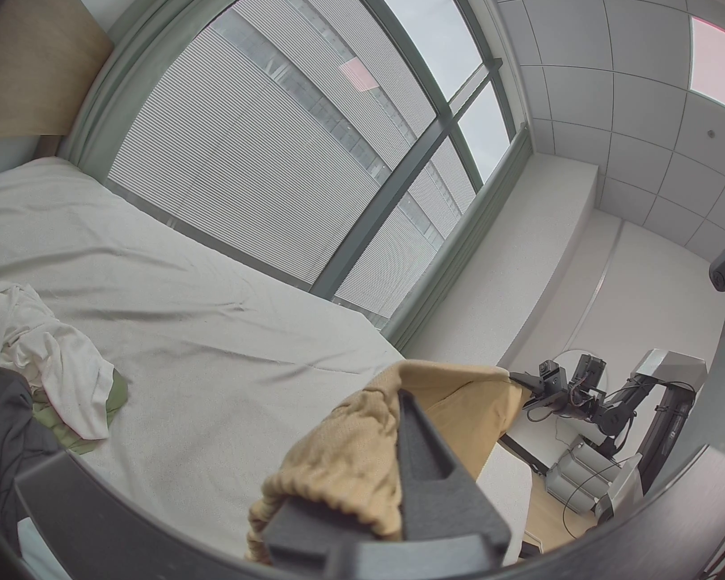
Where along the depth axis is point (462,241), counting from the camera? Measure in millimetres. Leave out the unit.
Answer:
1880
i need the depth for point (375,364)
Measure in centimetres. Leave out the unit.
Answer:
101.1
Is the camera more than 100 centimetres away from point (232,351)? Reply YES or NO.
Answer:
NO
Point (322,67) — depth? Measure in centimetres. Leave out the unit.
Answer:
89.7
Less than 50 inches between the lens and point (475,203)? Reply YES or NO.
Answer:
NO
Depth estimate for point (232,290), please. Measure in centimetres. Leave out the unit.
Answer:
77.7
